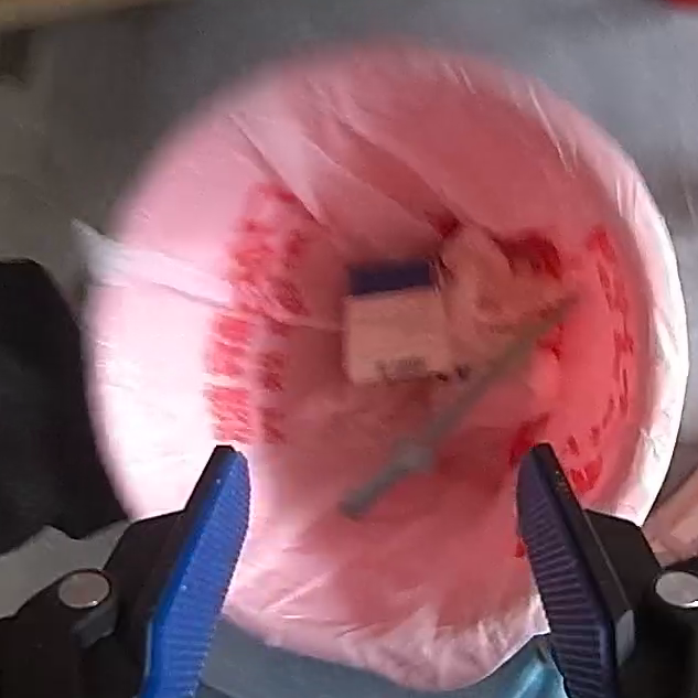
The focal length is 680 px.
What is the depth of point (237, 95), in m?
0.293
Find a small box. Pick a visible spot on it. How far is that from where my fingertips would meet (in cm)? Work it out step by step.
Where the fingertips would meet: pixel (384, 478), depth ≈ 12.9 cm
Small box: pixel (397, 330), depth ≈ 42.0 cm
Forward = object depth - fingertip depth = 42.0 - 12.9 = 29.1 cm
Right of the fingertips ≈ 1.0 cm
Down from the fingertips ≈ -1.2 cm
Total distance = √(forward² + right² + down²) = √(29.1² + 1.0² + (-1.2)²) = 29.1 cm
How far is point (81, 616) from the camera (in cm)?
6.9
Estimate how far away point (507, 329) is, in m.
0.446
